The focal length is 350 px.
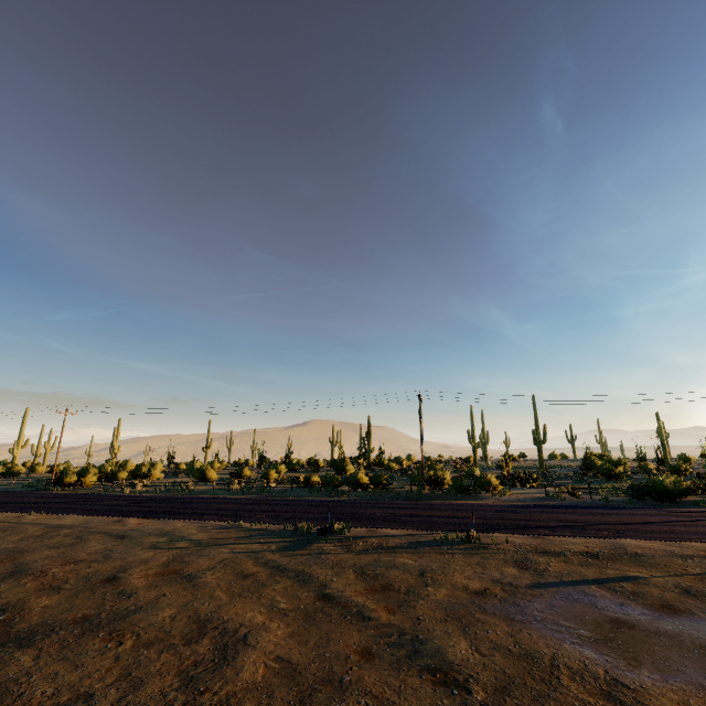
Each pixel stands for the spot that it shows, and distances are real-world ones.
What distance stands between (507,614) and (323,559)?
6479 millimetres

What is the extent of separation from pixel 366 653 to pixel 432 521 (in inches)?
468

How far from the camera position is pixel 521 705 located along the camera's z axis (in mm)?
5656

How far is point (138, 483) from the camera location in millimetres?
36750

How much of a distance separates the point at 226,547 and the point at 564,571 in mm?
12268

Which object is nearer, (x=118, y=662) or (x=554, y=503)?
(x=118, y=662)

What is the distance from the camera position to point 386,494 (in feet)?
90.4

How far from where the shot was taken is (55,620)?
8727mm

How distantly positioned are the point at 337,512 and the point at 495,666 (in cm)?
1517

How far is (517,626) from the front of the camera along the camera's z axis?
8094 mm

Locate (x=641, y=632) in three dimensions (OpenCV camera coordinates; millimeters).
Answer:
(6324, 6130, 7738)

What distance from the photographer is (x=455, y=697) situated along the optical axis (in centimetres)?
586

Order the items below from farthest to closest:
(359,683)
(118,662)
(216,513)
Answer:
(216,513), (118,662), (359,683)

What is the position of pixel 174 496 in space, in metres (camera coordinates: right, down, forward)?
(-14.45, 11.67, 28.62)

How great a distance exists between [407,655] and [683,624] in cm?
653

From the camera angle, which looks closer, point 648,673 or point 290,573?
point 648,673

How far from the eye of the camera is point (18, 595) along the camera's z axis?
10.2 metres

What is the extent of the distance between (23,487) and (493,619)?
161ft

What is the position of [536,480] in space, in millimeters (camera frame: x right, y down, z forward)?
(16796, 11652, 32281)

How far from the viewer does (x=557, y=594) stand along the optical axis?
9.70m

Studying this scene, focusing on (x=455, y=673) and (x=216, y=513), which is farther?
(x=216, y=513)

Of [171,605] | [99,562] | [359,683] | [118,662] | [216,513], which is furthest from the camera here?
[216,513]

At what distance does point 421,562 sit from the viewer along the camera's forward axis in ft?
40.4
